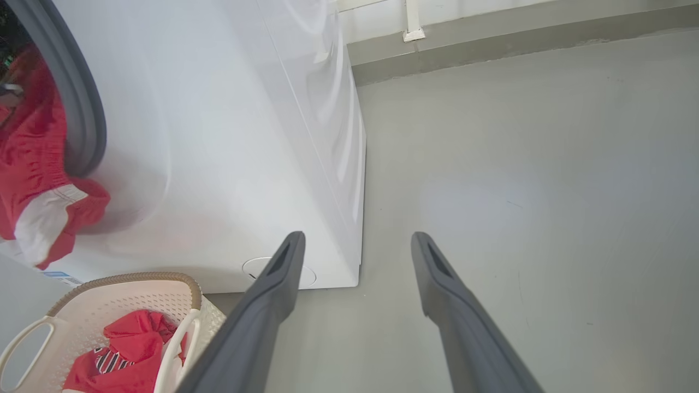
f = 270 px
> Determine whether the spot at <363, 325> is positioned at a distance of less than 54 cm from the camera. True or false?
True
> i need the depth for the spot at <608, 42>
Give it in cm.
~67.7 cm
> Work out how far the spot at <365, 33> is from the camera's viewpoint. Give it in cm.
~82.5 cm
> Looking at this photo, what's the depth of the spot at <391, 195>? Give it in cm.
~52.1 cm
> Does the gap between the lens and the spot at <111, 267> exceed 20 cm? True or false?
True
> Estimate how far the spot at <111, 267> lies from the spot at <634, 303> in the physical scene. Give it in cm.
~70.1 cm
